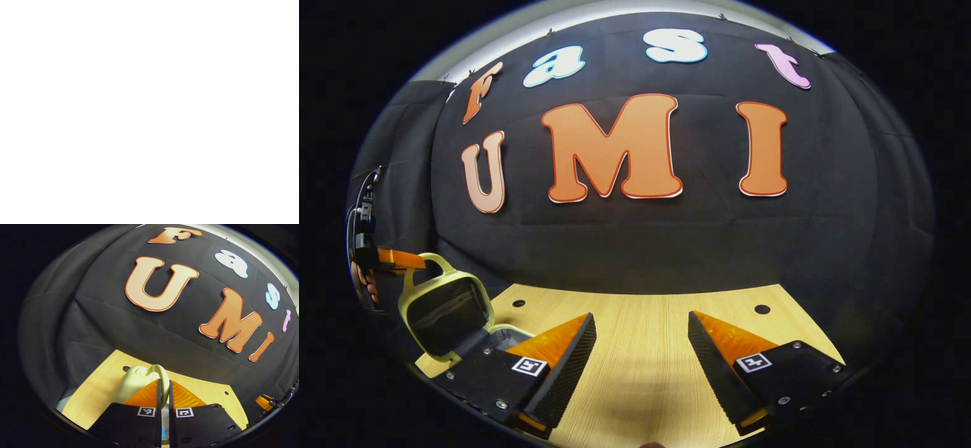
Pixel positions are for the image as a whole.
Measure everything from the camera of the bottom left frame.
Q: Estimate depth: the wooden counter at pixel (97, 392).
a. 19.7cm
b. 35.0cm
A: b. 35.0cm
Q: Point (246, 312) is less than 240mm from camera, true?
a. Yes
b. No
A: b. No
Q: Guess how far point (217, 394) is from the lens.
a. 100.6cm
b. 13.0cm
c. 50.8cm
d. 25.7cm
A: c. 50.8cm
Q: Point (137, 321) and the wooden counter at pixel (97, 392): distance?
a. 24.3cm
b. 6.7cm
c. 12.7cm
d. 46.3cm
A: d. 46.3cm
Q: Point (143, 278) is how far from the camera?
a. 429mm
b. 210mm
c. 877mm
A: a. 429mm
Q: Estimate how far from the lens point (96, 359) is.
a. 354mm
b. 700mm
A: b. 700mm
